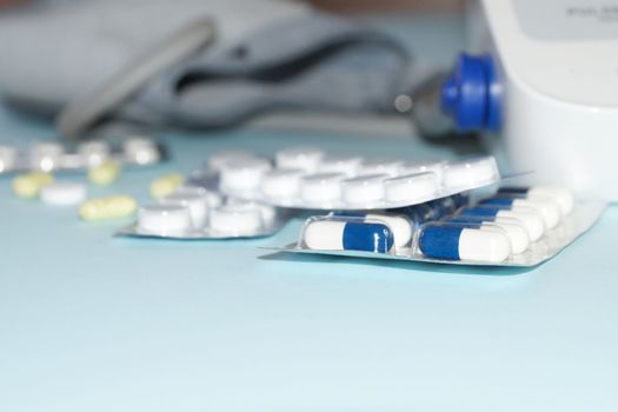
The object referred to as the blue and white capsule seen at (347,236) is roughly two centimetres long.
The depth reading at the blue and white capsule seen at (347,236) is thirty-two centimetres.
